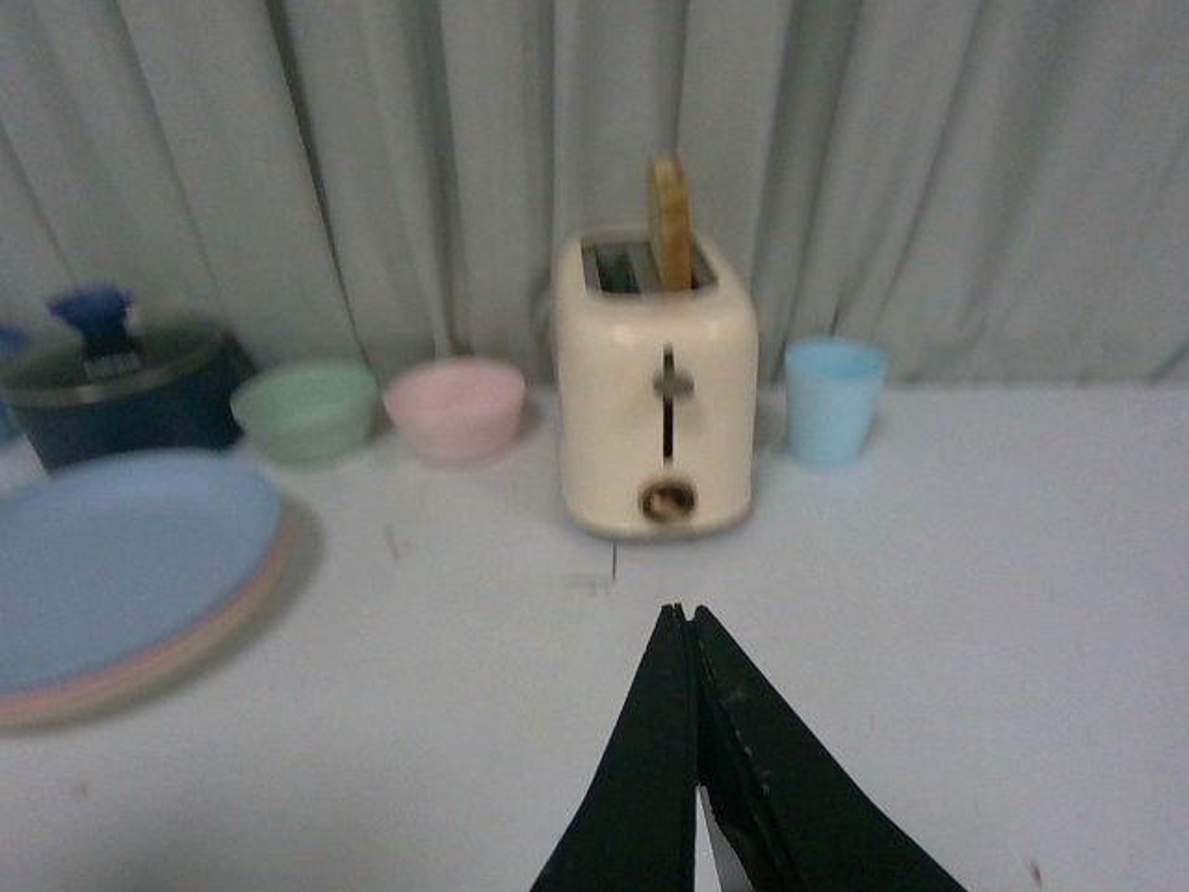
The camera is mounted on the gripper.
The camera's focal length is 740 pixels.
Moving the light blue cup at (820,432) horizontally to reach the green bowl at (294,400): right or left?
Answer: Left.
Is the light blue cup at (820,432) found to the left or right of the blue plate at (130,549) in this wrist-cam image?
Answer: Right.
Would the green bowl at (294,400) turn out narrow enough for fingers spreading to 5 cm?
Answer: No.
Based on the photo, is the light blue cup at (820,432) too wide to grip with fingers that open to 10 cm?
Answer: No.
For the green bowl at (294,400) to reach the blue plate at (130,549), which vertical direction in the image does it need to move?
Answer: Down.
